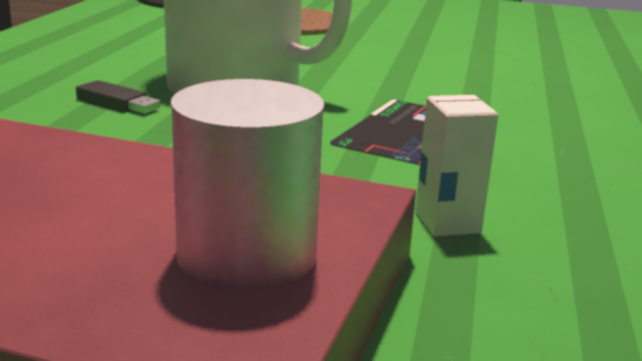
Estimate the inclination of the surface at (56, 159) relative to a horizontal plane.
0°

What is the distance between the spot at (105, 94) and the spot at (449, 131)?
0.22 m

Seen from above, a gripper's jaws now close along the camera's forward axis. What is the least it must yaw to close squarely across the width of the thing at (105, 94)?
32°

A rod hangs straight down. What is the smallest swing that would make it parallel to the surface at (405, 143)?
90°

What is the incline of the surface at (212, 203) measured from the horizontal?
90°

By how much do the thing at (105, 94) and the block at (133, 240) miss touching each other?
0.09 m

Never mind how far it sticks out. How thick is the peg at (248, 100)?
0.04 m

